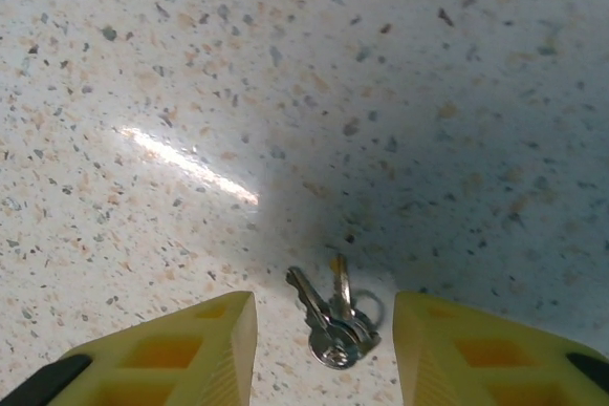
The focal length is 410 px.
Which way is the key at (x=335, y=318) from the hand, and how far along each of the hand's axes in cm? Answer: 0.3 to the right, 1.3 down, 0.9 forward
